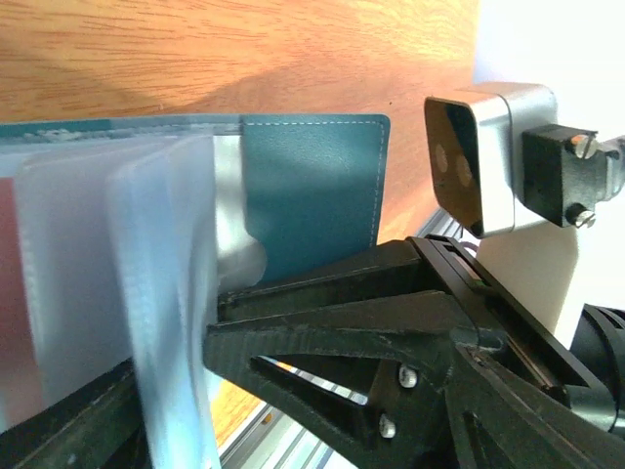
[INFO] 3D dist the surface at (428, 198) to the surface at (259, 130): 13 inches.
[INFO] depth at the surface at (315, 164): 5 inches.
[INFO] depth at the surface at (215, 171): 5 inches.
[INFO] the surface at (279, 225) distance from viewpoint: 5 inches.
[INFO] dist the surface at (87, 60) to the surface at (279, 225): 3 inches.
